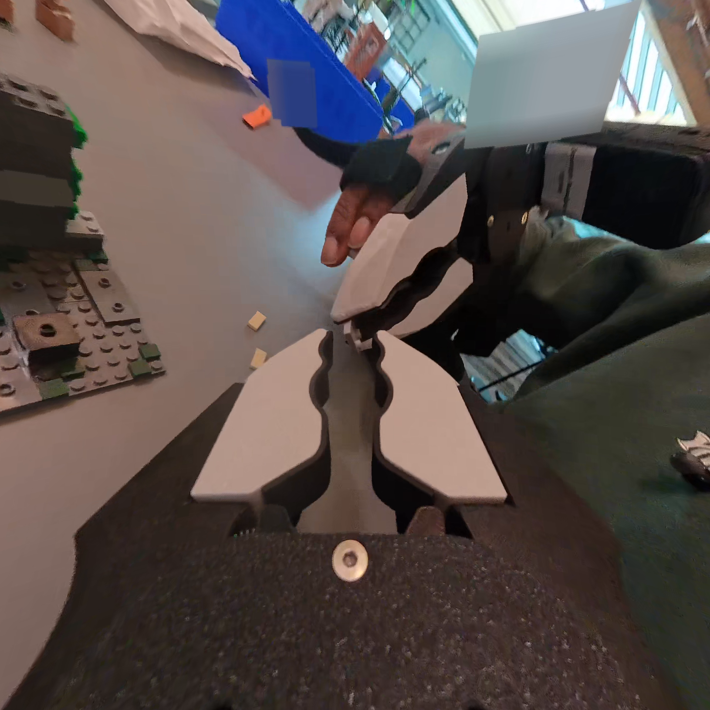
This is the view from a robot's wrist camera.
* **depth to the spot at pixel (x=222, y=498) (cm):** 6.2
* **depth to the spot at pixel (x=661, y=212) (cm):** 12.9
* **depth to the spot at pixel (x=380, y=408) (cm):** 26.9
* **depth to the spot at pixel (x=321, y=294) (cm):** 30.0
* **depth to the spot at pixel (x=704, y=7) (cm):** 304.5
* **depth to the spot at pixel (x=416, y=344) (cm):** 33.5
